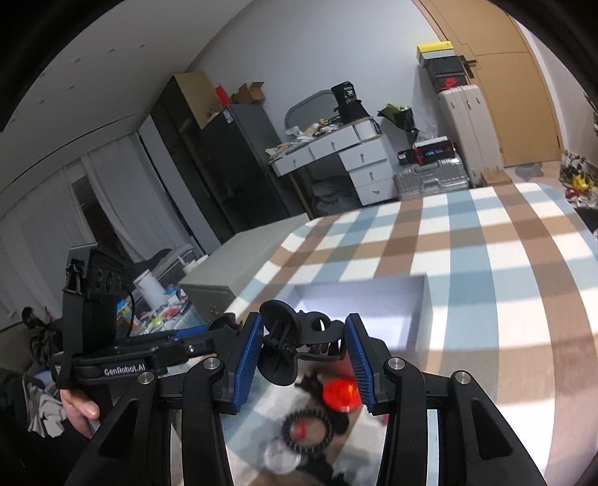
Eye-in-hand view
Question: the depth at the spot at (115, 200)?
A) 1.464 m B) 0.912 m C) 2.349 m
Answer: C

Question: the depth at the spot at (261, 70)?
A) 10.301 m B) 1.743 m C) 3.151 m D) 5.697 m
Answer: B

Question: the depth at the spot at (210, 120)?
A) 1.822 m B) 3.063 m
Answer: A

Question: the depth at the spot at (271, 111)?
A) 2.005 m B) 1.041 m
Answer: A

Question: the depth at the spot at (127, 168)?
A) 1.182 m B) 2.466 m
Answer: B

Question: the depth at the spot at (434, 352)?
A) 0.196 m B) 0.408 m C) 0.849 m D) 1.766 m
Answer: A

